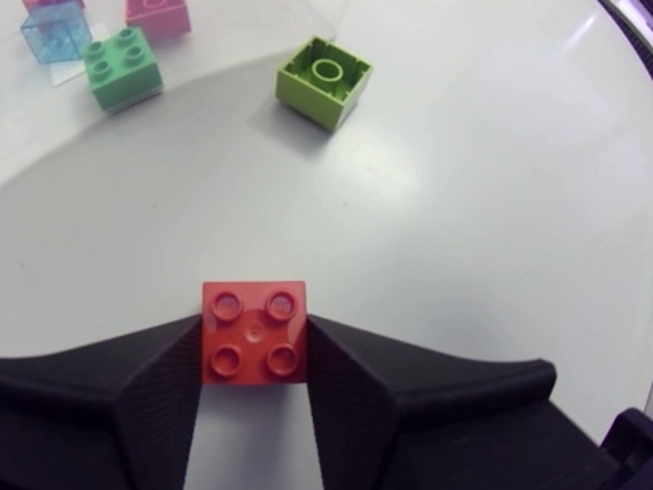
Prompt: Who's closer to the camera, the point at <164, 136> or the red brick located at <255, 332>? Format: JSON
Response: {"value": "red brick located at <255, 332>"}

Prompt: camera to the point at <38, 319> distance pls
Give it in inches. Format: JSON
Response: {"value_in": 4.0}

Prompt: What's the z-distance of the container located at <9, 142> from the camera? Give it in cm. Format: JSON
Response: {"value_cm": 11.5}

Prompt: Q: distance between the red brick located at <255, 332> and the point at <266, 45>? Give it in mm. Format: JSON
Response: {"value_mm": 147}

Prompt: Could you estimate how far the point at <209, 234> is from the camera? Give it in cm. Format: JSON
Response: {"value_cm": 12.7}

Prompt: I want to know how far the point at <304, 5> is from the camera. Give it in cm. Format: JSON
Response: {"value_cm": 17.7}

